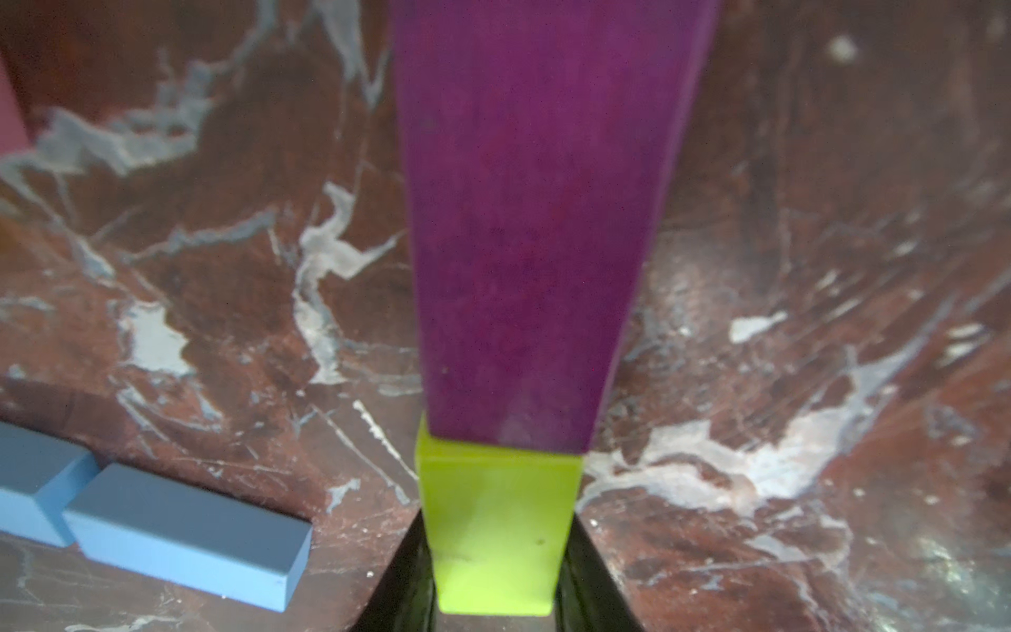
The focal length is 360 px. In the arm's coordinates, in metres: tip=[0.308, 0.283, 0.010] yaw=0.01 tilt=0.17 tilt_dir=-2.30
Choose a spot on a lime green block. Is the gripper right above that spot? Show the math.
Lime green block: at (492, 521)
Where the gripper would land: (497, 518)
Gap right in the picture ≈ 0.000 m
Gap up in the picture ≈ 0.024 m
Picture right, in the arm's axes = (cos(yaw), sin(yaw)) = (cos(0.01), sin(0.01)) = (1.000, 0.010)
Picture up, in the arm's axes = (-sin(yaw), cos(yaw)) = (-0.010, 1.000)
Move = gap right · picture right + gap up · picture up = 0.000 · (1.000, 0.010) + 0.024 · (-0.010, 1.000) = (0.000, 0.024) m
Target = tip + move = (0.308, 0.283) + (0.000, 0.024) = (0.308, 0.307) m
Length of the move = √(0.000² + 0.024²) = 0.024 m
Lined up (within 0.02 m)? 0.024 ≥ 0.02, so no
